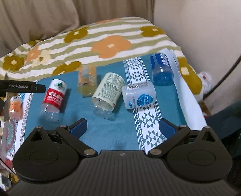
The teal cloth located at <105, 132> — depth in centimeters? 26.0
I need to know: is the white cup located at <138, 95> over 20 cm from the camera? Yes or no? Yes.
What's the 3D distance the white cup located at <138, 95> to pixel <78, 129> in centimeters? 16.6
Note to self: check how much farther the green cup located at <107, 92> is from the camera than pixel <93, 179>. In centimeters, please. 21.8
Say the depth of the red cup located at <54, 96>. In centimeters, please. 27.1
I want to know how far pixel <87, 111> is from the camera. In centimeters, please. 29.6
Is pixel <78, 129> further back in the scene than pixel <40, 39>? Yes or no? No.
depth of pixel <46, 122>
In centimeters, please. 28.5
